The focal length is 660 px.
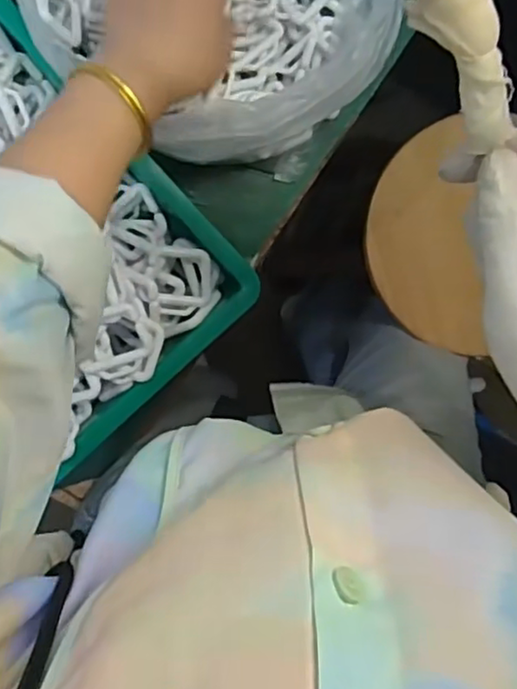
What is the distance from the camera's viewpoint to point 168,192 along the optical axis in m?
0.478

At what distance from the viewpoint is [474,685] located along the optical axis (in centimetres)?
20.6

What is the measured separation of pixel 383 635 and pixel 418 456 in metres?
0.080

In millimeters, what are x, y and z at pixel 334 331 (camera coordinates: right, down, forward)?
(108, -20, 949)

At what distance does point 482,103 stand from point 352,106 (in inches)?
12.21

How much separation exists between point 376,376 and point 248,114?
0.371 metres

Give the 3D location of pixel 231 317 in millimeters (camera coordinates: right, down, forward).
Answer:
(-21, -21, 487)

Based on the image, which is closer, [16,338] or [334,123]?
[16,338]

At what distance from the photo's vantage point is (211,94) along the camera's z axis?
475 mm

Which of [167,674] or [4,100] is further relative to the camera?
[4,100]

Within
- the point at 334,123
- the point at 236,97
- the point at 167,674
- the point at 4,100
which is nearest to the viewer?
the point at 167,674

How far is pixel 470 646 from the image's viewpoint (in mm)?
215

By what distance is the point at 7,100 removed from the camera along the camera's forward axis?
1.448 ft

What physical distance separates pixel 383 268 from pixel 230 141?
0.337m

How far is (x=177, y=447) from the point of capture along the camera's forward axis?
1.126 ft

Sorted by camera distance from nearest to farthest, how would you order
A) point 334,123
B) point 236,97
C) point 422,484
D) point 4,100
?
point 422,484
point 4,100
point 236,97
point 334,123

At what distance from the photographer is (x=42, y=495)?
12.26 inches

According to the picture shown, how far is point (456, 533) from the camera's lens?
0.238 meters

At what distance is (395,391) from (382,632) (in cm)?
50.7

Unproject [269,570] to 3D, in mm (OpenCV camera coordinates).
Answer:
(3, 72, 218)

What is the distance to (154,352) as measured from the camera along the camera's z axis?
0.480 m

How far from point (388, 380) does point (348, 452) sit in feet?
1.507

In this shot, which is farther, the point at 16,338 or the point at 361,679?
the point at 16,338
